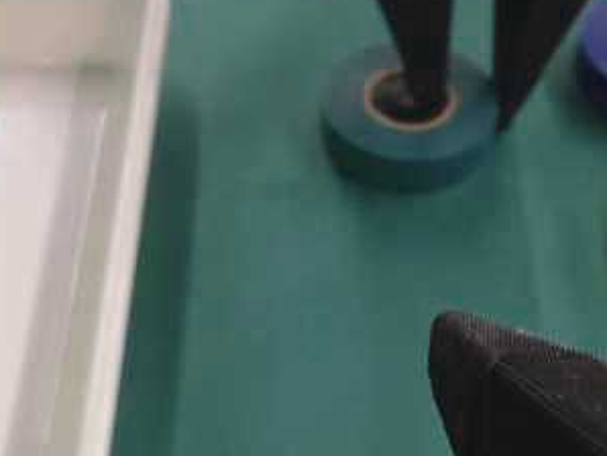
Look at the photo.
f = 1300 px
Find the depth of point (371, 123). 526 millimeters
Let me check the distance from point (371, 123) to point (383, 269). 64 millimeters
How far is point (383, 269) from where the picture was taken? 498 millimeters
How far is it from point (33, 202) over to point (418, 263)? 155 millimeters
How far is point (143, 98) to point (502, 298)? 156 millimeters
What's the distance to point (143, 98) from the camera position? 503 millimeters
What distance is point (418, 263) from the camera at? 500 millimeters
